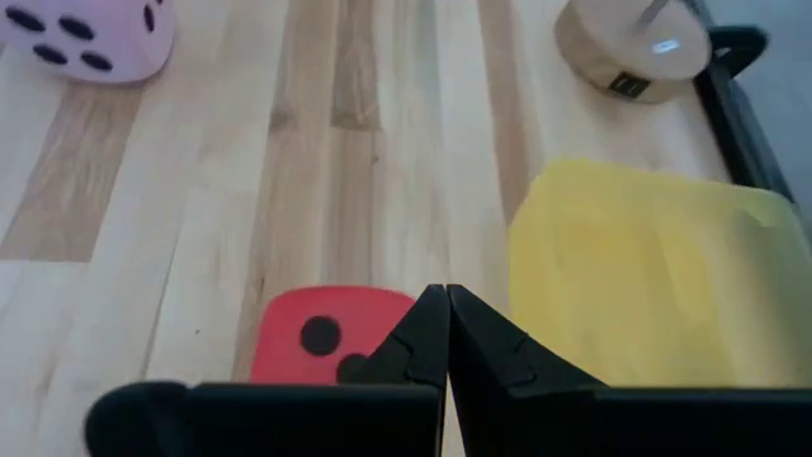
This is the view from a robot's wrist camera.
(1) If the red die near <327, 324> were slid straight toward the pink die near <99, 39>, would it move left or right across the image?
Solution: Left
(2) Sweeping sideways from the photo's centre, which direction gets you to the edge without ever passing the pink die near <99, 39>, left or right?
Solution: Right
